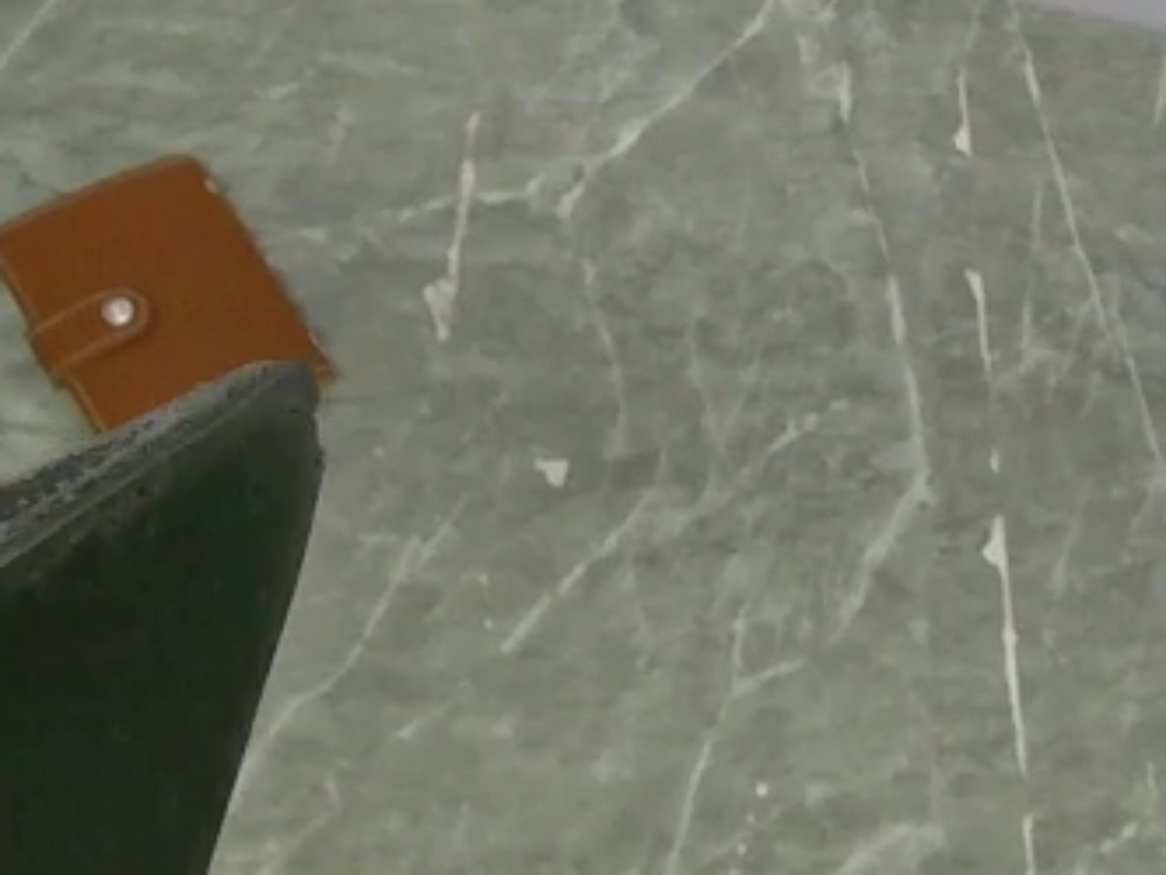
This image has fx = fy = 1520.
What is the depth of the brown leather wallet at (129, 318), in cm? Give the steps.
Actual size ≈ 8.0 cm
Opposite edges: (41, 360), (260, 258)
Size in pixels = √((260 - 41)² + (360 - 258)²) = 242 px
Distance = focal length × actual size / size in pixels = 1520 × 8.0 / 242 = 50.2 cm
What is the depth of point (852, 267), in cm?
64.9
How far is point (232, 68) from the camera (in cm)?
60.4
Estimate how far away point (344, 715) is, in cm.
49.7
